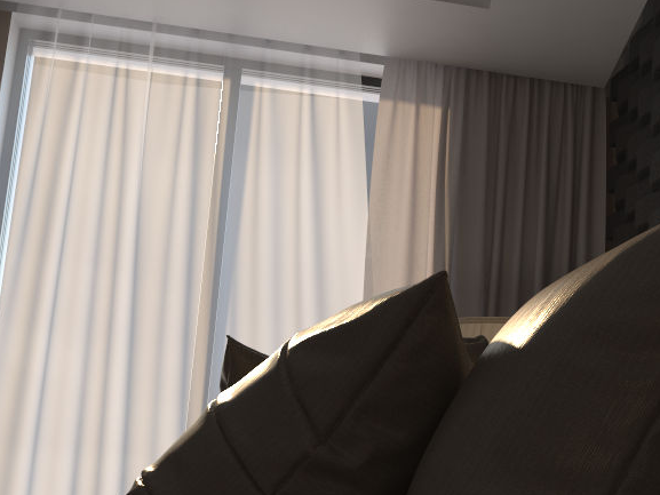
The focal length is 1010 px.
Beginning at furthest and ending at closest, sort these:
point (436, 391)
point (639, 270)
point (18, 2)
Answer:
point (18, 2), point (436, 391), point (639, 270)

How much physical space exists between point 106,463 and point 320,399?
2.88m

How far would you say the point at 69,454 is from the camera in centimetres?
380

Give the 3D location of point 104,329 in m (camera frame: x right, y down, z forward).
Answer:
(-0.82, 0.31, 3.86)

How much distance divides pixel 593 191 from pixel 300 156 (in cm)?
122

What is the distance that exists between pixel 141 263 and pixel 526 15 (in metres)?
1.71

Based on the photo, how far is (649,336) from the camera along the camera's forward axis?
0.91 m

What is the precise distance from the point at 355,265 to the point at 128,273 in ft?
2.83

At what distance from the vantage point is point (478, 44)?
398 cm

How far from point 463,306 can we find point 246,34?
4.55 ft

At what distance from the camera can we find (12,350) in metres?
3.82

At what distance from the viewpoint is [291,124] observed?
4.11 metres

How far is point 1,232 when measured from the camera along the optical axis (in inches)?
156

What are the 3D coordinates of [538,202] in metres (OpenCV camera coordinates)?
(0.87, -0.19, 4.16)

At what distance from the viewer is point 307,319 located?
13.2ft

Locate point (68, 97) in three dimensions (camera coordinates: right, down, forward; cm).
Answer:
(-98, -57, 408)

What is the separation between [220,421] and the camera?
1.23 meters

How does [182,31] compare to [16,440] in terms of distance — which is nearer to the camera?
[16,440]

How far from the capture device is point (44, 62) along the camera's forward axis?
4122mm

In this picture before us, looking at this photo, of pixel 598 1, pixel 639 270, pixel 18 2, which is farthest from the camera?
pixel 18 2

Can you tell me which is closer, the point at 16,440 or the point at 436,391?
the point at 436,391

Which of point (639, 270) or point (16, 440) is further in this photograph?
point (16, 440)

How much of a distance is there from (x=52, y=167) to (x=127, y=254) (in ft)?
1.37
